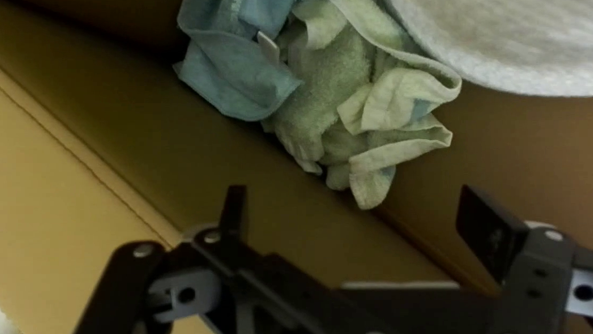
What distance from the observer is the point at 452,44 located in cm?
27.1

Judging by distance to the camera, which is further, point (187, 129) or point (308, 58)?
point (308, 58)

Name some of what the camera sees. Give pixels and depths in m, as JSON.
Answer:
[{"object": "white basket", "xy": [525, 30], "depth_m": 0.235}]

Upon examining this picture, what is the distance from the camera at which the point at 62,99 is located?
0.602 ft

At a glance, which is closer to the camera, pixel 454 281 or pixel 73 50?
pixel 73 50

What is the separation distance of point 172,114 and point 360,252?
0.517 feet

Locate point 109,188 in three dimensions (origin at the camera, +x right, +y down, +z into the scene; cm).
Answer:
(-7.7, 0.9, 16.0)

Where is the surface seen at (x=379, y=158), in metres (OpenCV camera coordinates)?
(0.064, -0.006, 0.305)

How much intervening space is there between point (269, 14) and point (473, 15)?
14.1 centimetres

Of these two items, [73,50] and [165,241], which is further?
[73,50]

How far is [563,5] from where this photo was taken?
8.39 inches

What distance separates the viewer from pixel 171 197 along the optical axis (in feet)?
0.566

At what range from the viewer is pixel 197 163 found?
22.1 centimetres

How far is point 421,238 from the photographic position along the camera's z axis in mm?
360

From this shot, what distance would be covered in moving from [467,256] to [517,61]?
173 mm

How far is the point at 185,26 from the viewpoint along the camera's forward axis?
0.328m

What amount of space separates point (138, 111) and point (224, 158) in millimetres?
59

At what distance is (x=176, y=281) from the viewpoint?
0.358 ft
